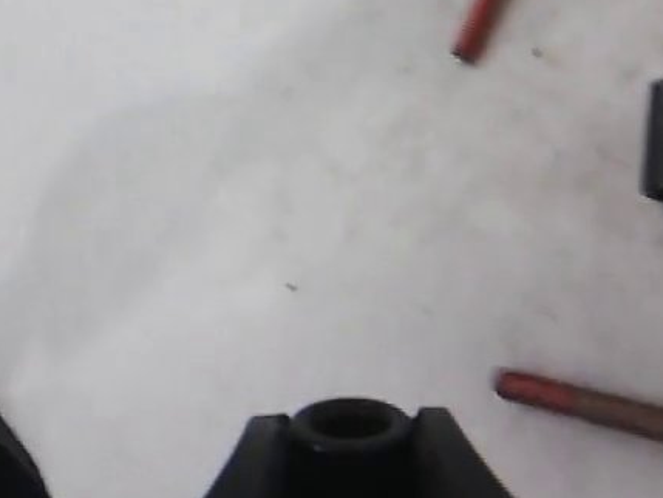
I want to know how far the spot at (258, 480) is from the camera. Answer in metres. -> Depth: 0.094 m.
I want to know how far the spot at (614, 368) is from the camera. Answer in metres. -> Depth: 0.206 m.
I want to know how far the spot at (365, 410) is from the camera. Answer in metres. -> Depth: 0.115 m.
